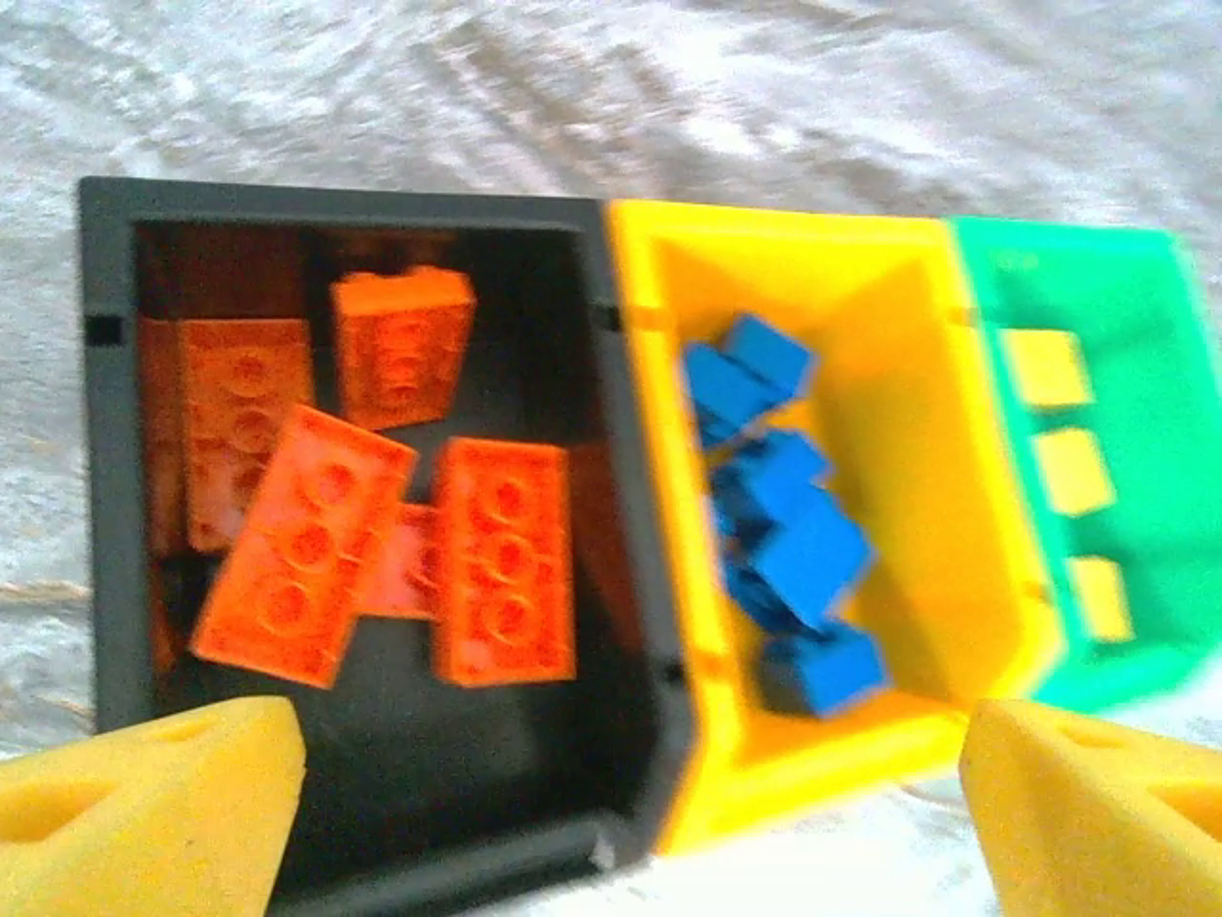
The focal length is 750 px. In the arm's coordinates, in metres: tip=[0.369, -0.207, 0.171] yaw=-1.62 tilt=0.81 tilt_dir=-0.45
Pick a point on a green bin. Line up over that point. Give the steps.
Green bin: pixel (1146, 383)
Going straight down, the gripper lands at: (445, 703)
Offset right in the picture ≈ 0.261 m
Offset up in the picture ≈ 0.121 m
Picture right, in the arm's axes = (cos(yaw), sin(yaw)) = (cos(-1.62), sin(-1.62)) = (-0.049, -0.999)
Picture up, in the arm's axes = (-sin(yaw), cos(yaw)) = (0.999, -0.049)
Move = offset right × picture right + offset up × picture up = 0.261 × (-0.049, -0.999) + 0.121 × (0.999, -0.049) = (0.108, -0.267) m
Goal = tip + move = (0.369, -0.207) + (0.108, -0.267) = (0.477, -0.474) m
Distance to move = √(0.108² + (-0.267)²) = 0.288 m
Lined up before the move (within 0.02 m)? 0.288 ≥ 0.02, so no
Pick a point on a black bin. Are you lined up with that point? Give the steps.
Black bin: pixel (344, 197)
Going straight down, the gripper lands at: (445, 703)
Offset right in the picture ≈ -0.043 m
Offset up in the picture ≈ 0.115 m
Picture right, in the arm's axes = (cos(yaw), sin(yaw)) = (cos(-1.62), sin(-1.62)) = (-0.049, -0.999)
Picture up, in the arm's axes = (-sin(yaw), cos(yaw)) = (0.999, -0.049)
Move = offset right × picture right + offset up × picture up = -0.043 × (-0.049, -0.999) + 0.115 × (0.999, -0.049) = (0.117, 0.037) m
Goal = tip + move = (0.369, -0.207) + (0.117, 0.037) = (0.486, -0.170) m
Distance to move = √(0.117² + 0.037²) = 0.123 m
Lined up (within 0.02 m)? 0.123 ≥ 0.02, so no
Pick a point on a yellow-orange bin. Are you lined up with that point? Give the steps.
Yellow-orange bin: pixel (917, 478)
Going straight down, the gripper lands at: (445, 703)
Offset right in the picture ≈ 0.147 m
Offset up in the picture ≈ 0.073 m
Picture right, in the arm's axes = (cos(yaw), sin(yaw)) = (cos(-1.62), sin(-1.62)) = (-0.049, -0.999)
Picture up, in the arm's axes = (-sin(yaw), cos(yaw)) = (0.999, -0.049)
Move = offset right × picture right + offset up × picture up = 0.147 × (-0.049, -0.999) + 0.073 × (0.999, -0.049) = (0.066, -0.150) m
Goal = tip + move = (0.369, -0.207) + (0.066, -0.150) = (0.435, -0.357) m
Distance to move = √(0.066² + (-0.150)²) = 0.164 m
Lined up (within 0.02 m)? 0.164 ≥ 0.02, so no
